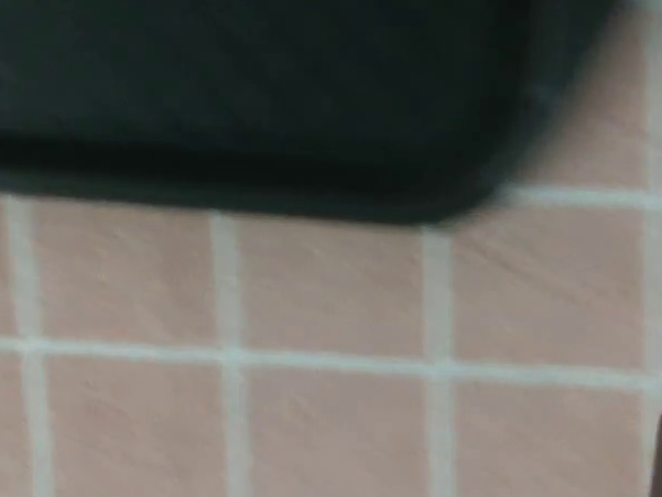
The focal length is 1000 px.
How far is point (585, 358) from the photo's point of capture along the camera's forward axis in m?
0.231

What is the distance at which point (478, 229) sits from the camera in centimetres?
22.8

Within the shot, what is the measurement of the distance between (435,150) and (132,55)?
0.236ft

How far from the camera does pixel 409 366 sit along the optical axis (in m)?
0.236

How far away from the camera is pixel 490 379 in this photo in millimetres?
235

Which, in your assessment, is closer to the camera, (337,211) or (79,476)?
(337,211)

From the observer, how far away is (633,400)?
9.13 inches

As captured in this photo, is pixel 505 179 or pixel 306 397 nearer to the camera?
pixel 505 179

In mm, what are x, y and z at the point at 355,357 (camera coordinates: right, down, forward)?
(6, 26, 237)

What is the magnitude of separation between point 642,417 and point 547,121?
0.075m

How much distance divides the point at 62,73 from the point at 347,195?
0.072 meters

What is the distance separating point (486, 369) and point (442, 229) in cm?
3.5

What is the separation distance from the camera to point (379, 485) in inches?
9.59

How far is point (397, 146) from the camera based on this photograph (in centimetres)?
22.5

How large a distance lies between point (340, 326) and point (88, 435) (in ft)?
0.230

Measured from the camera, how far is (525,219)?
226mm

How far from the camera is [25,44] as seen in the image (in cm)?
22.9

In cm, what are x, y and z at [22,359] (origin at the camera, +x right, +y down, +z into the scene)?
(-7.6, 2.8, 24.7)

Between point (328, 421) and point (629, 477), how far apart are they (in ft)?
0.236

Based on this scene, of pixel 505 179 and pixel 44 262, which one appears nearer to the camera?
pixel 505 179

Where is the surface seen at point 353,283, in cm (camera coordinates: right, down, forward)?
(0.5, 0.8, 23.3)
